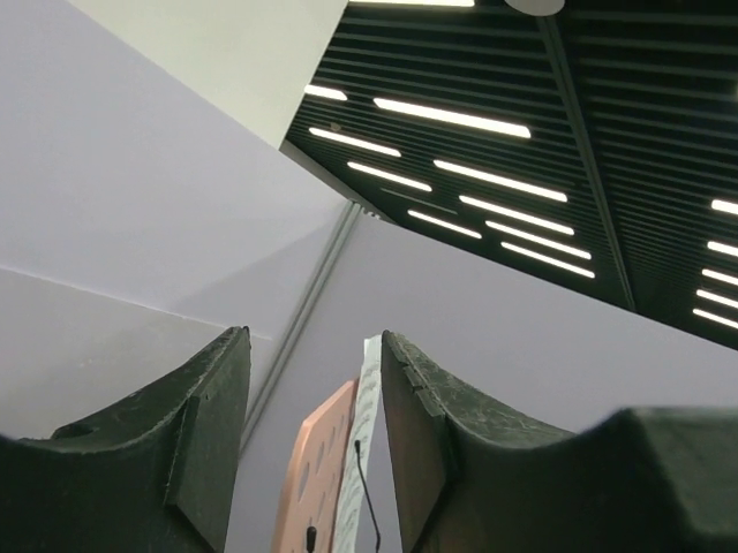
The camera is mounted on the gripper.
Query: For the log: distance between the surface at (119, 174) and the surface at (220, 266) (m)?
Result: 0.268 metres
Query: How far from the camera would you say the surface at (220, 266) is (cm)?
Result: 92.2 centimetres
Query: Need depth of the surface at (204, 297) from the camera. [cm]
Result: 91.8 centimetres
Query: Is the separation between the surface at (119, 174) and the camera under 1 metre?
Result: Yes
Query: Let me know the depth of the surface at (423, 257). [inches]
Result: 41.5 inches
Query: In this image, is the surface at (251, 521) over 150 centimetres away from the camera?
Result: No
